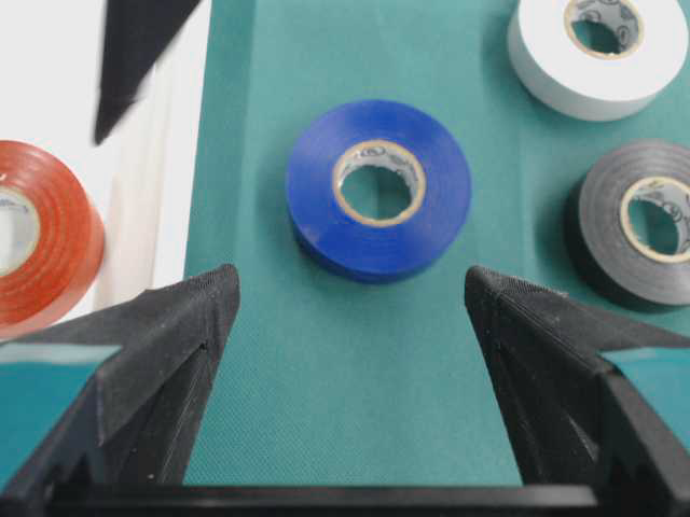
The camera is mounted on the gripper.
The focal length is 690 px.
Report the point-to-point distance between point 620,41 and point 88,44. (Unit: centimetres)

23.8 centimeters

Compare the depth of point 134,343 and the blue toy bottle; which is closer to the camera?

I can't spot any blue toy bottle.

From the camera's point of view, which is nearer: point 306,112 or point 484,469?

point 484,469

How far does the blue roll lie from the point of view of this shot (centimetres)?

26.2 centimeters

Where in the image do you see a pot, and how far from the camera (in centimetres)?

I'd need a view that shows the pot, and this one doesn't.

